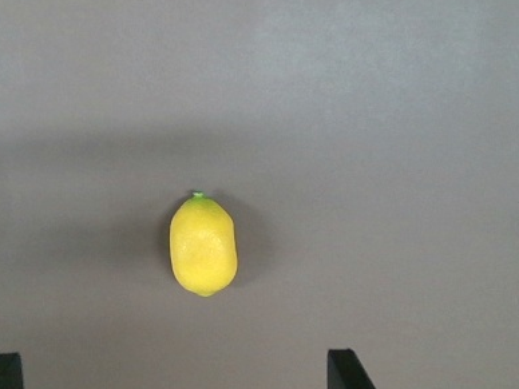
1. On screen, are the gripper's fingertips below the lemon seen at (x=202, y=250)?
yes
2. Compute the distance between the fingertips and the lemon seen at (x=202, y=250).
273mm
